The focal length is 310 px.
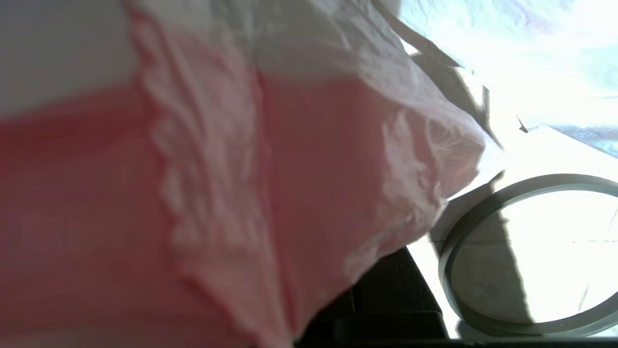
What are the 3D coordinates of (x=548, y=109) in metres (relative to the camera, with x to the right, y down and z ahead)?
(0.250, -0.068, 0.322)

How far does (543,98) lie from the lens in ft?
1.04

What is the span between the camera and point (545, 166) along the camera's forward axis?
1.149ft

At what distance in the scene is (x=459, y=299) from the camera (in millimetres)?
448

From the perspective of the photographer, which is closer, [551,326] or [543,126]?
[543,126]

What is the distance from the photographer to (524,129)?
0.34 m

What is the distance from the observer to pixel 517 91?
31.8 centimetres

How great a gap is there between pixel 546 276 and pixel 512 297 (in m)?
0.05

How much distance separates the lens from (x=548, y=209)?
37.4 cm

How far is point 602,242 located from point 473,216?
0.550 feet

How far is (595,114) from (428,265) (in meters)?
0.26

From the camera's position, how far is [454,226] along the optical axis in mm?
399

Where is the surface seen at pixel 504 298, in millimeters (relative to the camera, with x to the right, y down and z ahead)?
(280, 179, 443)

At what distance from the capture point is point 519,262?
413 millimetres

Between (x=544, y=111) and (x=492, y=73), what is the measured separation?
0.07 metres

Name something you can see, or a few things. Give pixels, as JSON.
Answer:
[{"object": "bag", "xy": [270, 160]}, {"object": "hoop", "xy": [446, 251]}]
